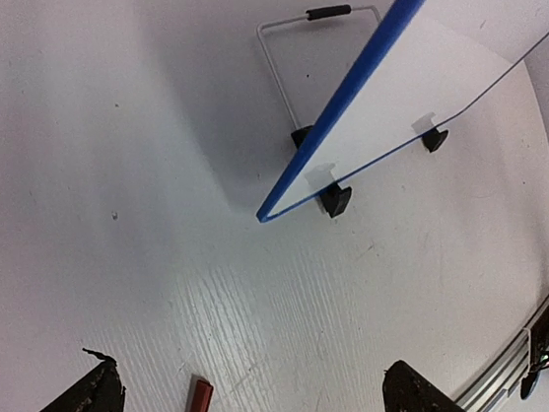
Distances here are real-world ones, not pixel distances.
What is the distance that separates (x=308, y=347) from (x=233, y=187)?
0.14 metres

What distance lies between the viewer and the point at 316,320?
0.877 ft

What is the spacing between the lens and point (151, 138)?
0.736ft

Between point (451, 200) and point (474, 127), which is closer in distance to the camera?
point (451, 200)

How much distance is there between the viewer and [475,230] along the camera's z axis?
0.37 metres

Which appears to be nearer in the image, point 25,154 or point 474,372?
point 25,154

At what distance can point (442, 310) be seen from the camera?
33.6cm

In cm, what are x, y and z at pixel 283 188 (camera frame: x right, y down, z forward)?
(0.5, -0.9, 17.9)

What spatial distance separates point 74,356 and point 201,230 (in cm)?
13.1

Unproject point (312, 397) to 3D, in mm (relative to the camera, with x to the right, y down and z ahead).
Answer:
(35, 167, 260)

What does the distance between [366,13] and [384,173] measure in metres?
0.19

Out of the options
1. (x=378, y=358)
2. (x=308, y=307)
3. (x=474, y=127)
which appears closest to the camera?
(x=308, y=307)

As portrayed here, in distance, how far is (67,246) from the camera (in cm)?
19.4

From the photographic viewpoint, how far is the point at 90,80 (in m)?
0.21

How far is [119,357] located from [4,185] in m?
0.14

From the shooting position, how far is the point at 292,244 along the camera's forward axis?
0.864 ft

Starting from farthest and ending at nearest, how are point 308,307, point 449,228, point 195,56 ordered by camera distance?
1. point 449,228
2. point 308,307
3. point 195,56

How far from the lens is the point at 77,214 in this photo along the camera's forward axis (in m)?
0.20

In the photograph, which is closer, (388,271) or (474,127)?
(388,271)

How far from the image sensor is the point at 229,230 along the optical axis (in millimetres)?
243

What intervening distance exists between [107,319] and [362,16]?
379 mm

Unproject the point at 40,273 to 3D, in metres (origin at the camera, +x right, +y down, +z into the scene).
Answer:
(-0.157, 0.045, 0.184)

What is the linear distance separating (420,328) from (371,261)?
10.7cm
